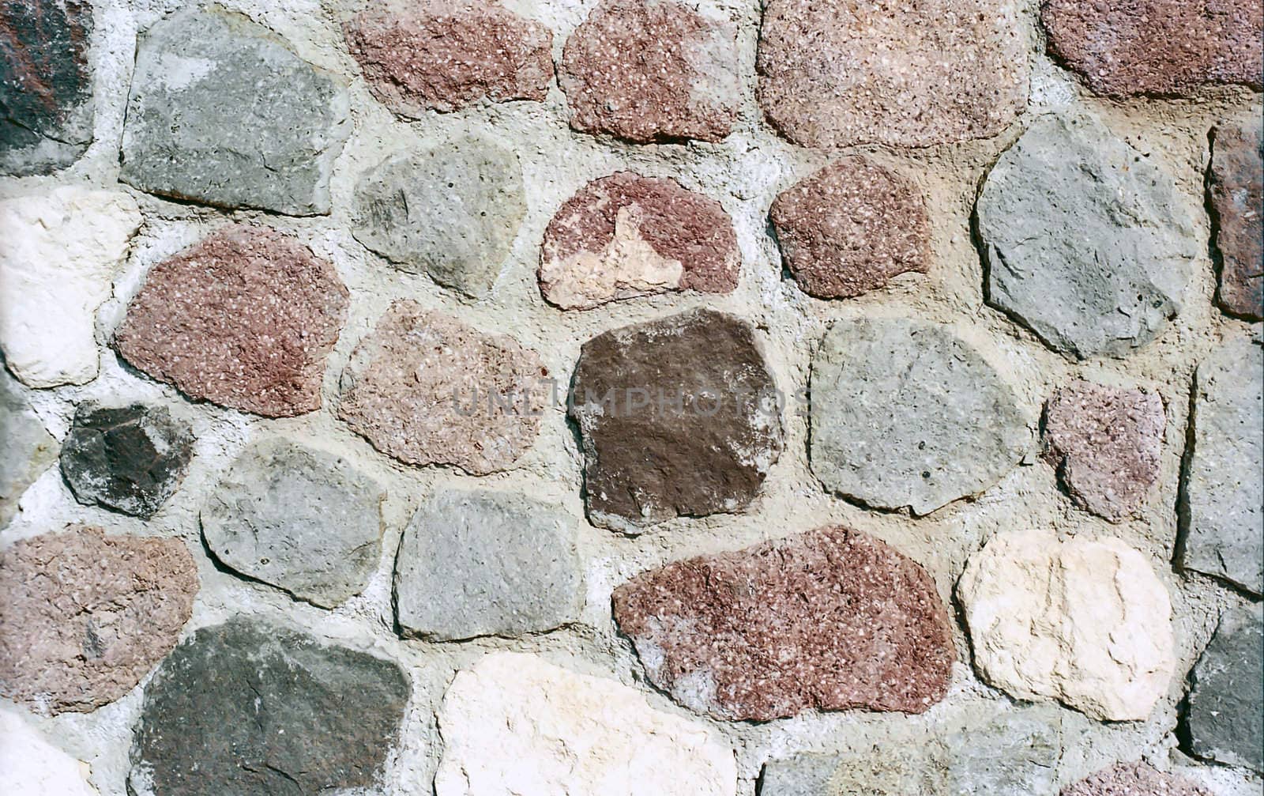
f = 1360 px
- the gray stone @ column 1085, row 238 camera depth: 121.1 cm
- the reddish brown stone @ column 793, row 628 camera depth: 123.1 cm
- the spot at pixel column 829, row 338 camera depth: 122.4 cm
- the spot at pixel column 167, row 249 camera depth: 122.1 cm
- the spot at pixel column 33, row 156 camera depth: 120.6 cm
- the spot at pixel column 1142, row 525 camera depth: 125.1 cm
